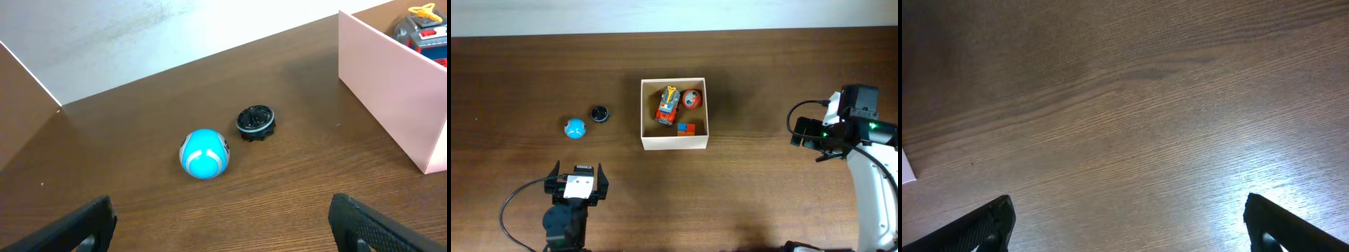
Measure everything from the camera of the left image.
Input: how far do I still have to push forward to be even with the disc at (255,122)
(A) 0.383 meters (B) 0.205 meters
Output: B
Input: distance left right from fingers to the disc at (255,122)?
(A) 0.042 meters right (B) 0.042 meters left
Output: A
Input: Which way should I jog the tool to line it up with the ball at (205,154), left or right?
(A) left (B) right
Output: A
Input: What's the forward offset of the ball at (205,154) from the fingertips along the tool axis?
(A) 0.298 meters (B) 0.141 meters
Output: B
